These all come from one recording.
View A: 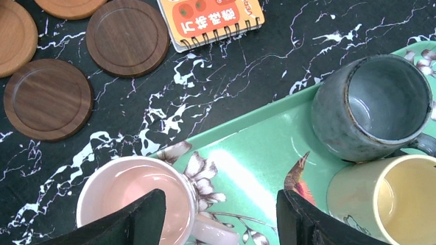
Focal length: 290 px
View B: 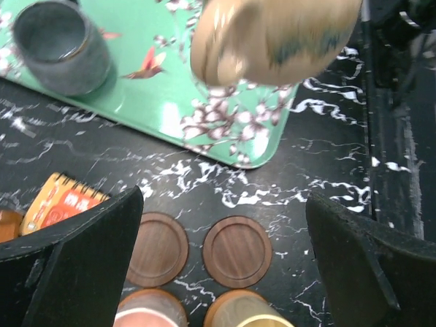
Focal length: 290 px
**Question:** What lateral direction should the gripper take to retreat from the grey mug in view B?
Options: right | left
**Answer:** right

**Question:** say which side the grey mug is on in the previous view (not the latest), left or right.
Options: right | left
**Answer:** right

